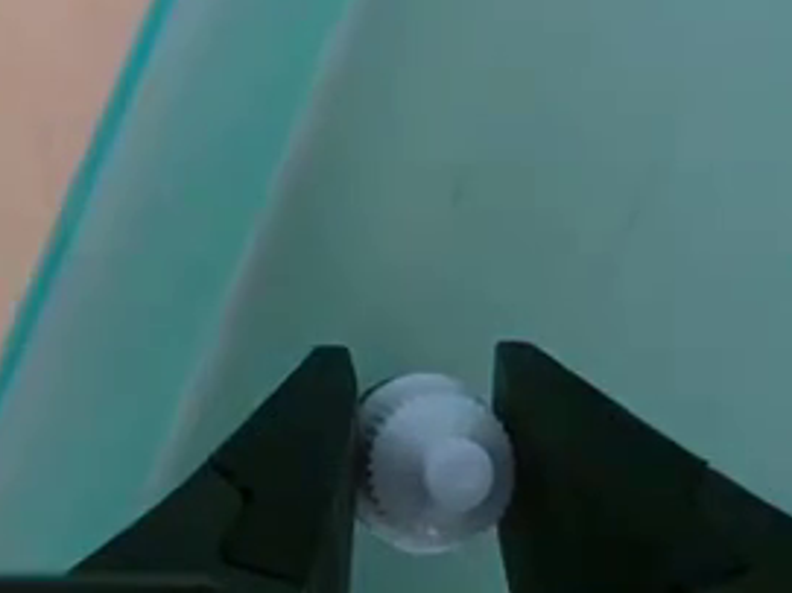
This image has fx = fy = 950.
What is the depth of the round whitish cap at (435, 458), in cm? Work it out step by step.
True size: about 1.7 cm
Edge pixels: (435, 375), (435, 553)
Size in pixels = 553 - 375 = 178 px
Distance from the camera = focal length * true size / size in pixels = 950 * 1.7 / 178 = 9.1 cm
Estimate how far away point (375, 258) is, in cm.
12.9
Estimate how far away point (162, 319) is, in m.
0.13
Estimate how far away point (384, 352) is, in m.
0.13
